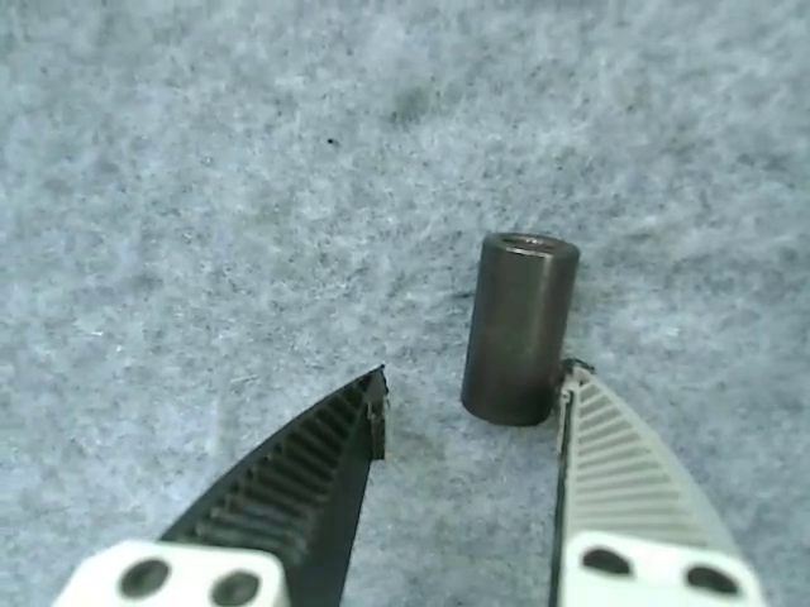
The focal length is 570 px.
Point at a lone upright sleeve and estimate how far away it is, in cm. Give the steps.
Pixel: (519, 330)
Edge pixels: (502, 423), (533, 234)
Size in pixels = √((533 − 502)² + (423 − 234)²) = 192 px
Actual size ≈ 4.3 cm
Distance = focal length × actual size / size in pixels = 570 × 4.3 / 192 = 12.8 cm
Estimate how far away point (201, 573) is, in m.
0.07
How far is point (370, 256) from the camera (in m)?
0.14
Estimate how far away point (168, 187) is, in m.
0.15
